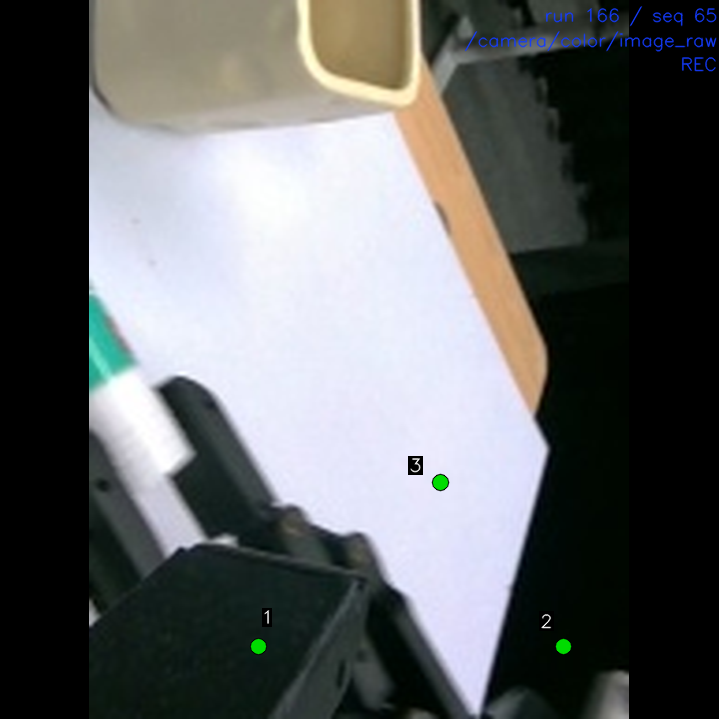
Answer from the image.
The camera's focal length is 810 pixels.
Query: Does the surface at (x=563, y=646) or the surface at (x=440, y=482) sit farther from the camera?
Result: surface at (x=563, y=646)
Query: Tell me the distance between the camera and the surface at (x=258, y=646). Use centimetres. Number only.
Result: 9.5
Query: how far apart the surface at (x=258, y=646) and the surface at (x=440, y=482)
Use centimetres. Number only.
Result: 49.3
